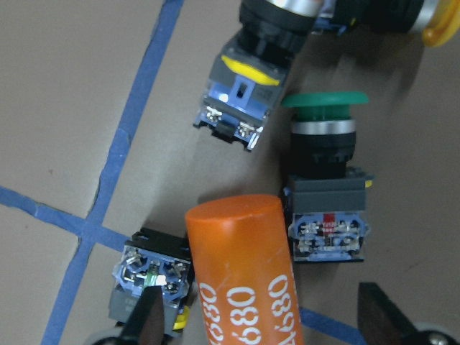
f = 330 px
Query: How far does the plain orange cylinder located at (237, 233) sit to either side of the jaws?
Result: Left: 0.010 metres
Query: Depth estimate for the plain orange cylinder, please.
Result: About 0.134 metres
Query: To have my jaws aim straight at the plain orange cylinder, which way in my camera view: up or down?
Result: Up
